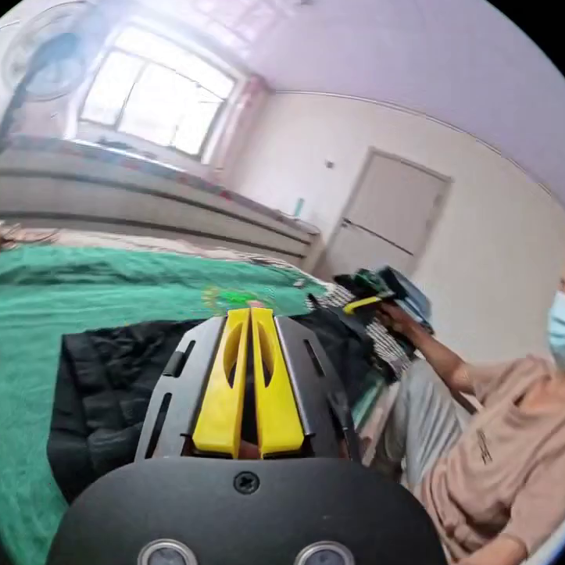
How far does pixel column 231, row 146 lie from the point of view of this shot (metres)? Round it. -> about 3.56 metres
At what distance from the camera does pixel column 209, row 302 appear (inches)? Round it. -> about 23 inches
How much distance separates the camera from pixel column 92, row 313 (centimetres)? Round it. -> about 31 centimetres
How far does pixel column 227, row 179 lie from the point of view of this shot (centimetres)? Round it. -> about 381 centimetres
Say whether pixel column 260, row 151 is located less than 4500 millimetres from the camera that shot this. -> yes
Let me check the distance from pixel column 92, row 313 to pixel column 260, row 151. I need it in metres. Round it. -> about 4.03 metres
